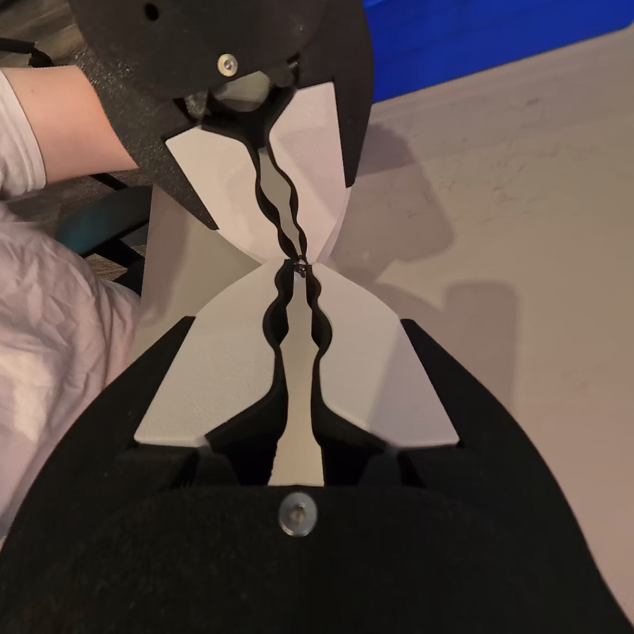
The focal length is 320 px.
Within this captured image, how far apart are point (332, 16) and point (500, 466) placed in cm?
12.5

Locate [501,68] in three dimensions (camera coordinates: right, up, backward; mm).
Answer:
(164, 223, -278)

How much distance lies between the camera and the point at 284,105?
0.347 feet

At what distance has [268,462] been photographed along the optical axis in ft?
0.910

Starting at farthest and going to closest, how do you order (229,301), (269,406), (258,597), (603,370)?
(603,370) → (229,301) → (269,406) → (258,597)

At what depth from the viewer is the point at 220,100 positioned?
0.391 ft

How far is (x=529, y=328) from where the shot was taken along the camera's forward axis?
0.796 feet

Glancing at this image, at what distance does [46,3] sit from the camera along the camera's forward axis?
1.989 metres

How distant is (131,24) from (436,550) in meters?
0.138

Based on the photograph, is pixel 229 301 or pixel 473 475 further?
pixel 229 301

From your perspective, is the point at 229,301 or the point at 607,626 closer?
the point at 607,626

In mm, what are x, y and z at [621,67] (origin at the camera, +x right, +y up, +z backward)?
(239, 199, -252)

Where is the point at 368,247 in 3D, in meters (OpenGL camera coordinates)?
(0.045, 0.064, -0.286)

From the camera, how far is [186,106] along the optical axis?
0.345 ft

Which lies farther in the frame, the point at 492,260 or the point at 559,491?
the point at 492,260

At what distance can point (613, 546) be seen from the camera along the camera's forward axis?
0.702ft

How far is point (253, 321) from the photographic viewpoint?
3.59 inches

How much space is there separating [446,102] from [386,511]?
0.346 m

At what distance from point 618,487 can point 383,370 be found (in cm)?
23.4

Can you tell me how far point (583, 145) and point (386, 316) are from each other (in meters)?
0.276

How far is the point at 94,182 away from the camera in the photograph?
1.494 metres

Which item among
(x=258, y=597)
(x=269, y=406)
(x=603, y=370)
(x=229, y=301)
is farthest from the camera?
(x=603, y=370)

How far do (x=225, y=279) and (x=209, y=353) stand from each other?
0.843 ft
